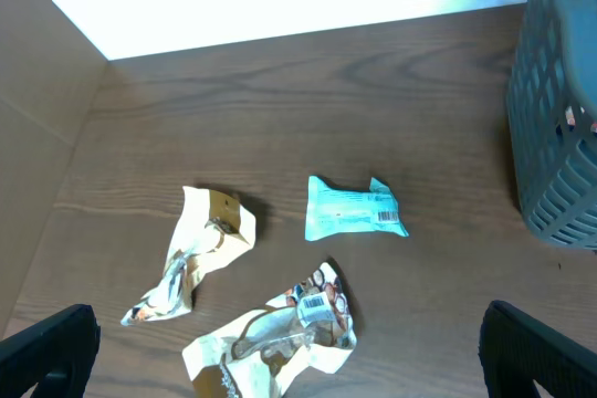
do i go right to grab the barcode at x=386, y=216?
Yes
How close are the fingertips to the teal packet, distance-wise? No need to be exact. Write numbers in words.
Three hundred sixty-one millimetres
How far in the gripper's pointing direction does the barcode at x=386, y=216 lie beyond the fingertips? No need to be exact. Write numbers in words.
Three hundred four millimetres
